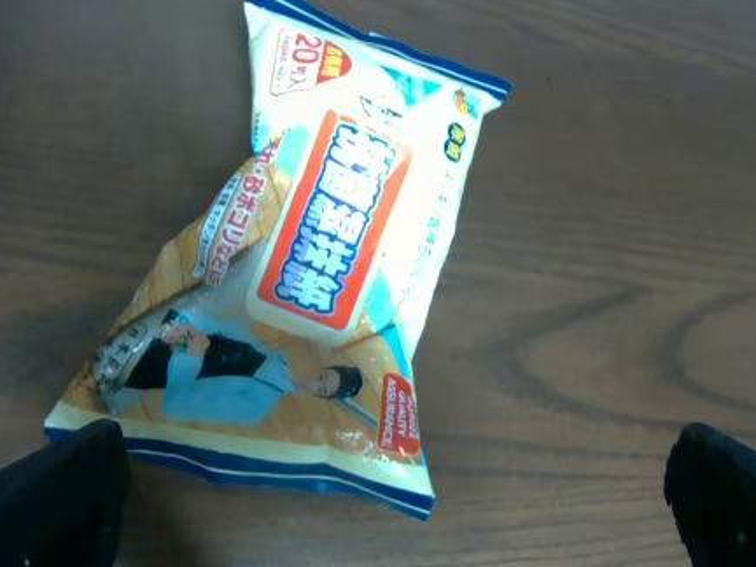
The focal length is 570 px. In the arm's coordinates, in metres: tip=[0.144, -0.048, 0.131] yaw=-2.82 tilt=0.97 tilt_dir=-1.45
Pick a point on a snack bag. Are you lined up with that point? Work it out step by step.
Snack bag: at (247, 375)
Going straight down, the gripper lands at: (283, 504)
Error right in the image ≈ -0.021 m
Error up in the image ≈ 0.041 m
Image right, in the arm's axes = (cos(yaw), sin(yaw)) = (cos(-2.82), sin(-2.82)) = (-0.949, -0.316)
Image up, in the arm's axes = (-sin(yaw), cos(yaw)) = (0.316, -0.949)
Move = error right × image right + error up × image up = -0.021 × (-0.949, -0.316) + 0.041 × (0.316, -0.949) = (0.033, -0.032) m
Goal = tip + move = (0.144, -0.048) + (0.033, -0.032) = (0.177, -0.080) m
Distance to move = √(0.033² + (-0.032)²) = 0.046 m
Lined up (within 0.02 m)? 0.046 ≥ 0.02, so no
